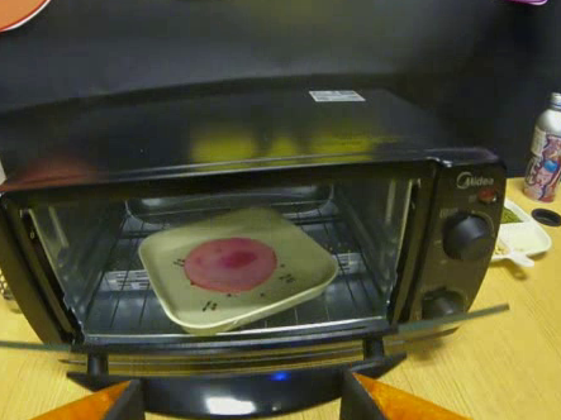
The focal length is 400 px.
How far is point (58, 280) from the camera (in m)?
0.257
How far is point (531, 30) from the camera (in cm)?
57.3
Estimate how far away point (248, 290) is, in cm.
31.3
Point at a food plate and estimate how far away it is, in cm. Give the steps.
Pixel: (236, 267)
Edge pixels: (156, 294), (313, 240)
Span in pixels = √((313 − 156)² + (294 − 240)²) = 166 px
Physical span ≈ 14.6 cm
Depth = focal length × physical span / span in pixels = 400 × 14.6 / 166 = 35.2 cm
